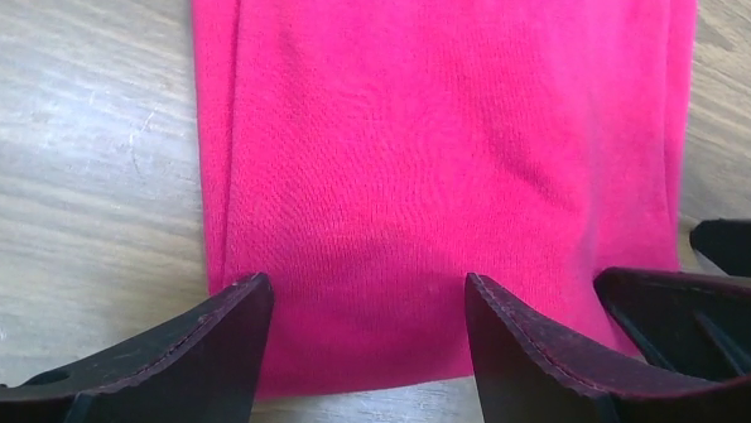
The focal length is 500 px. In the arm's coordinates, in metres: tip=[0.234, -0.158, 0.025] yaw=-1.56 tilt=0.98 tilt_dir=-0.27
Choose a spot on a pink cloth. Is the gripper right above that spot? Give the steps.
Pink cloth: at (437, 101)
Where the gripper would land: (361, 284)
Error right in the image ≈ 0.027 m
Error up in the image ≈ 0.060 m
Image right, in the arm's axes = (cos(yaw), sin(yaw)) = (cos(-1.56), sin(-1.56)) = (0.011, -1.000)
Image up, in the arm's axes = (-sin(yaw), cos(yaw)) = (1.000, 0.011)
Move = error right · image right + error up · image up = 0.027 · (0.011, -1.000) + 0.060 · (1.000, 0.011) = (0.060, -0.026) m
New position = tip + move = (0.234, -0.158) + (0.060, -0.026) = (0.294, -0.184) m
Distance to move = √(0.060² + (-0.026)²) = 0.065 m
Lined up (within 0.02 m)? 0.065 ≥ 0.02, so no
